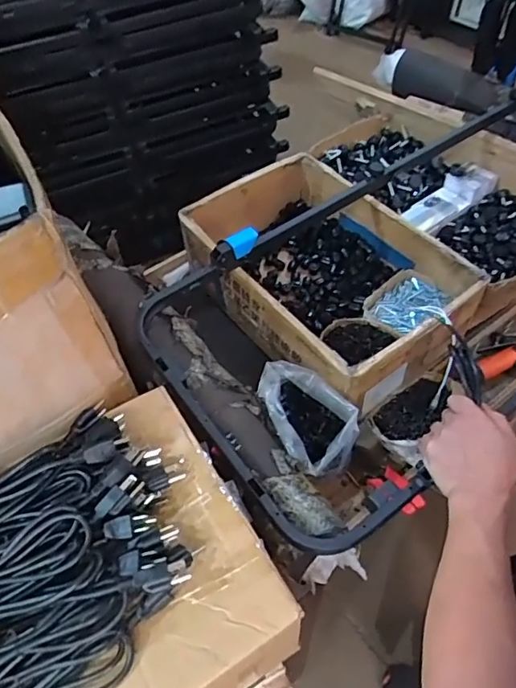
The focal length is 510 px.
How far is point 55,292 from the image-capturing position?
21.58 inches

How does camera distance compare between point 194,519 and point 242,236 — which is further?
point 242,236

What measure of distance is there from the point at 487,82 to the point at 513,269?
21.71 inches

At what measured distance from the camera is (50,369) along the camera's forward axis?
1.983 feet

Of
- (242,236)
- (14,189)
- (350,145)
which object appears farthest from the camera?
(350,145)

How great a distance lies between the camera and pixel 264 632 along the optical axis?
0.521 meters

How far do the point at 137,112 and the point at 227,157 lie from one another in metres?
0.380

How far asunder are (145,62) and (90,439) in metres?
1.233

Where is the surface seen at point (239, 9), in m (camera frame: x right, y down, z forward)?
(-0.056, -0.996, 1.529)

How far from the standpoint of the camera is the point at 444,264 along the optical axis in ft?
3.088

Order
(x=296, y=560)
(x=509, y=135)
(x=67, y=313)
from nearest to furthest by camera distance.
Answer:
(x=67, y=313) → (x=296, y=560) → (x=509, y=135)

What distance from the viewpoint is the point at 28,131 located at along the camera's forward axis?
4.821 feet

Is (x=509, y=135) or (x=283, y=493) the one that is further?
(x=509, y=135)

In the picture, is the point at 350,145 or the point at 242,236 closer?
the point at 242,236

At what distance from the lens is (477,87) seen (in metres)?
1.266

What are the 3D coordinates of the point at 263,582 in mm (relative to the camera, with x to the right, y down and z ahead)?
(6, 255, 549)

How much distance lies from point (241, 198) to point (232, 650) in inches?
34.82

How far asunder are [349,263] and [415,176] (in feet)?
0.968

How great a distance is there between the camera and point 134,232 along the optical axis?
187.4 cm

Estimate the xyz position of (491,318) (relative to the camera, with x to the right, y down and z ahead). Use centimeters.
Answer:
(47.9, -5.2, 105.3)

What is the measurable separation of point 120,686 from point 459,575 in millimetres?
342

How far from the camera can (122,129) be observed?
5.175ft

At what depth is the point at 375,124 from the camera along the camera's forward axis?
1.301 m
